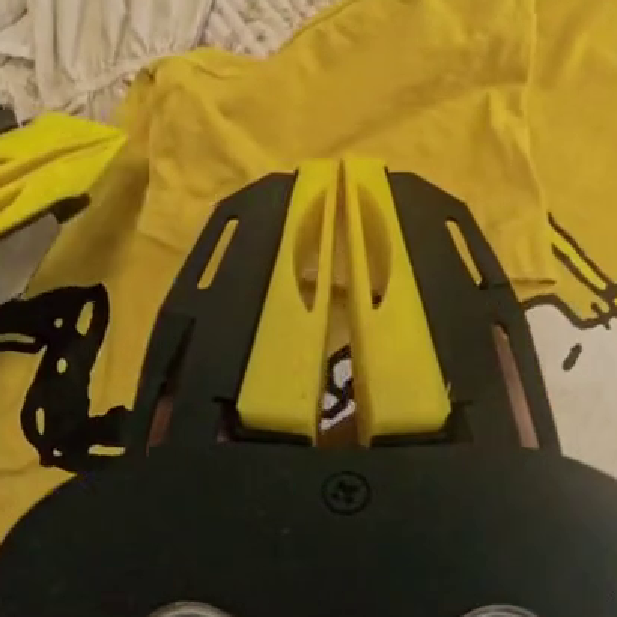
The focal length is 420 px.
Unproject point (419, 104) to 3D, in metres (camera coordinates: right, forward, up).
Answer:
(0.058, 0.195, 0.103)

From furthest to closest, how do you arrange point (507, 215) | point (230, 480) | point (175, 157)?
point (175, 157)
point (507, 215)
point (230, 480)

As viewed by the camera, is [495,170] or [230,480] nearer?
[230,480]

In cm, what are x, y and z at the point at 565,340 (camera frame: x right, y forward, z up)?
(12.0, 18.2, -2.2)

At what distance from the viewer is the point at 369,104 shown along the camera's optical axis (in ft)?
0.647

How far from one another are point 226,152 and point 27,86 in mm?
180

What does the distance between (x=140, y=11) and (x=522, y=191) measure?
24.5cm

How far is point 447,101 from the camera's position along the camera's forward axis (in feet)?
0.632

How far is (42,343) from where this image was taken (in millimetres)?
239

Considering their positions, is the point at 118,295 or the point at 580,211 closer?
the point at 580,211

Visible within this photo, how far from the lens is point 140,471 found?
5.8 cm

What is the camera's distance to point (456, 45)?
0.625ft

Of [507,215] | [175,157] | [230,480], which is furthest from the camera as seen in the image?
[175,157]

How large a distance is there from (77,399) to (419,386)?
8.98 inches

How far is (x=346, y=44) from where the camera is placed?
0.643 ft

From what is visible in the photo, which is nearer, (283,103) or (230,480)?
(230,480)

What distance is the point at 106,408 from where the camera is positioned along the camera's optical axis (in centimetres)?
23.0

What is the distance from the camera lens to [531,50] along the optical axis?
7.19 inches

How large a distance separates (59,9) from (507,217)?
0.304 m

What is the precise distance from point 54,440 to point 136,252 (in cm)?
12.9

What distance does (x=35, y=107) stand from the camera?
24.2cm

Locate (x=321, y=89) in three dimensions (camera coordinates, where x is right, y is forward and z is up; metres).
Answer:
(0.005, 0.199, 0.113)

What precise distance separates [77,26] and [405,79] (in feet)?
0.708
